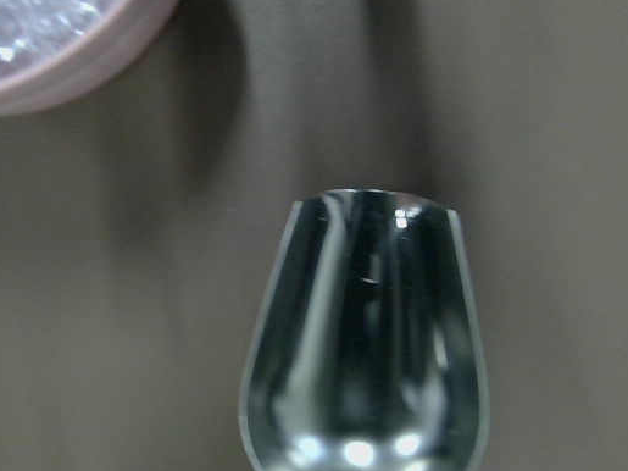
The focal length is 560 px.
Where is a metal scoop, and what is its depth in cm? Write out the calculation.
Location: (363, 410)
Edges: (244, 381), (484, 381)
Size in the image = 484 − 244 = 240 px
Real size ≈ 10.6 cm
Distance = focal length × real size ÷ size in the image = 560 × 10.6 ÷ 240 = 24.7 cm
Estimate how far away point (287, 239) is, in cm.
26.3
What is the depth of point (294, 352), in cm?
24.5
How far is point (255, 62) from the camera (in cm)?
27.7
